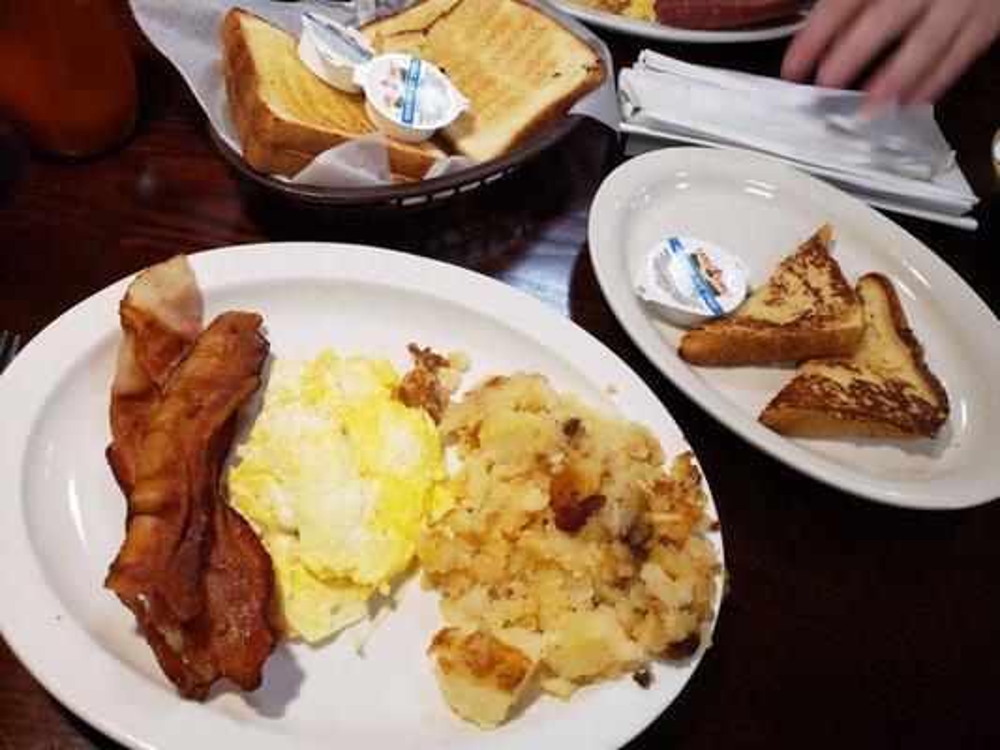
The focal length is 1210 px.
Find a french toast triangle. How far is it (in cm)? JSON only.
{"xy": [865, 381], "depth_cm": 62.6}
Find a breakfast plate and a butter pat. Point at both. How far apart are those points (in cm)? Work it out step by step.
Breakfast plate: at (770, 235), depth ≈ 70.8 cm
Butter pat: at (408, 96), depth ≈ 66.9 cm
Offset across the image ≈ 22.2 cm
Depth offset = 70.8 − 66.9 = 3.9 cm
Total distance = √(offset across the image² + depth offset²) = √(22.2² + 3.9²) = 22.5 cm
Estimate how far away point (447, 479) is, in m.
0.552
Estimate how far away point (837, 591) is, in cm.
55.8
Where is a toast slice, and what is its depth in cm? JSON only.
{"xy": [295, 104], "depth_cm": 65.0}
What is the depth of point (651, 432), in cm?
55.9
